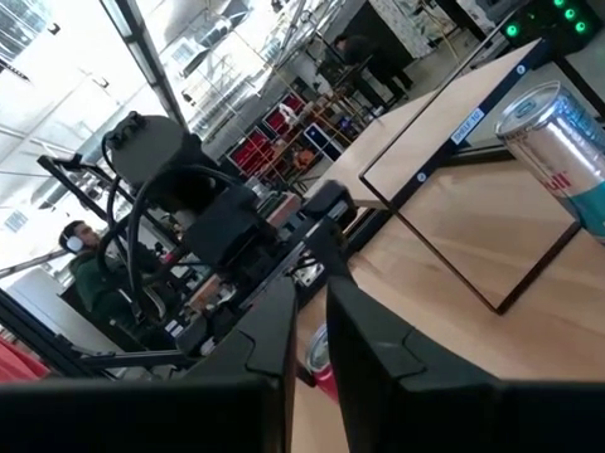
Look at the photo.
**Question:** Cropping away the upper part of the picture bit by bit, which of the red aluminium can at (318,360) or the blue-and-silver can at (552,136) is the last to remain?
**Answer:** the red aluminium can

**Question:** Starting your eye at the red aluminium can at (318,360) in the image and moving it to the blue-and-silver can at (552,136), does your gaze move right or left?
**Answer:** right

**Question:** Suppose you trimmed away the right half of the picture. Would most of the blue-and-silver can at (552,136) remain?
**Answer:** no

